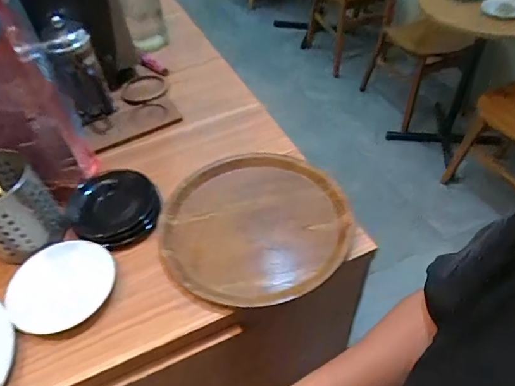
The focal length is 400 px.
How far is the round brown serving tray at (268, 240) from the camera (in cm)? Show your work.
Opposite edges: (160, 230), (354, 230)
True size ~ 30.5 cm
Apparent size = 354 - 160 = 194 px
Distance from the camera = focal length * true size / apparent size = 400 * 30.5 / 194 = 62.9 cm
